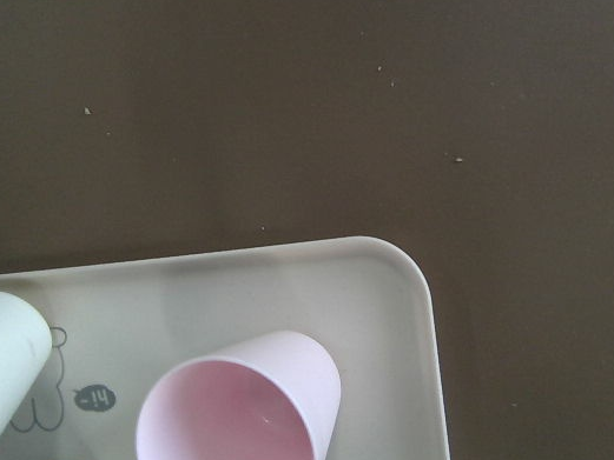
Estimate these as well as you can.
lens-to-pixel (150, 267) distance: 314 mm.
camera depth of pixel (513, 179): 257 mm.
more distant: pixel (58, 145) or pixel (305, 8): Pixel (58, 145).
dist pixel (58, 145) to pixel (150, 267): 95 mm.
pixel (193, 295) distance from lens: 309 mm.
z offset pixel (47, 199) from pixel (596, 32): 92 mm.
